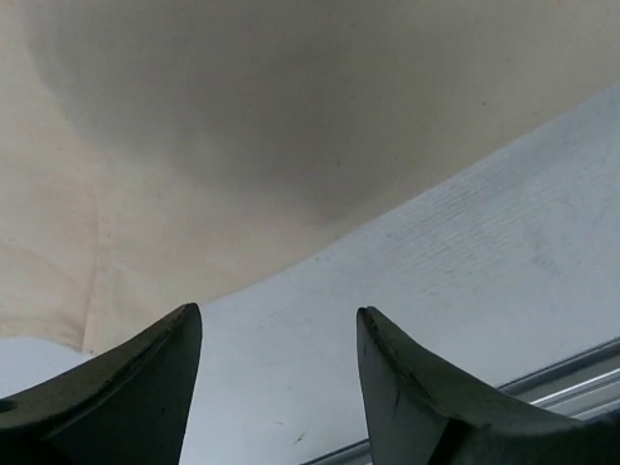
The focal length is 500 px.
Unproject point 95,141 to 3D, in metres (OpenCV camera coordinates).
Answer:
(-0.084, -0.035, 0.193)

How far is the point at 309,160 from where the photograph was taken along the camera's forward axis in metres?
0.204

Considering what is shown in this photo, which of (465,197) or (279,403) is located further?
(279,403)

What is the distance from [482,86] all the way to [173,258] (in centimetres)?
15.4

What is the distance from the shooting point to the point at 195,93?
0.182m

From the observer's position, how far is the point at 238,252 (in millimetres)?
237

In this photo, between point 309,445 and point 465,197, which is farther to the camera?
point 309,445

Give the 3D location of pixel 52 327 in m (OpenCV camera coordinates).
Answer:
(-0.140, 0.051, 0.262)

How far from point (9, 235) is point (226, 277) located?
0.101 metres

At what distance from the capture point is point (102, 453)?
0.242 ft

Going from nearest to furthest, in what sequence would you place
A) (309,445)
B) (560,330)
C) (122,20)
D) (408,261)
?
(122,20), (408,261), (560,330), (309,445)

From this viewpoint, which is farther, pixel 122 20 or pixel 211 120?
pixel 211 120

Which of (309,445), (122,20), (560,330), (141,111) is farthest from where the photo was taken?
(309,445)

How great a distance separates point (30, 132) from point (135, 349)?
128 millimetres

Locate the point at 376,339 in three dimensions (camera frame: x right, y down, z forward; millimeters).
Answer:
(15, 25, 113)

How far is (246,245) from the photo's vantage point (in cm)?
23.4

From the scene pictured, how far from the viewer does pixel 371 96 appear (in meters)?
0.187

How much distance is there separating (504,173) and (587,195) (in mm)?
47

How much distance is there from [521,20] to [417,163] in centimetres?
6.3

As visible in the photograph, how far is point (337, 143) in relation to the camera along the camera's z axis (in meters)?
0.200

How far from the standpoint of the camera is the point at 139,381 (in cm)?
9.0

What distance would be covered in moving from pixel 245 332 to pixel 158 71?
15.4 cm

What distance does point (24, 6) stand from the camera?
0.523ft
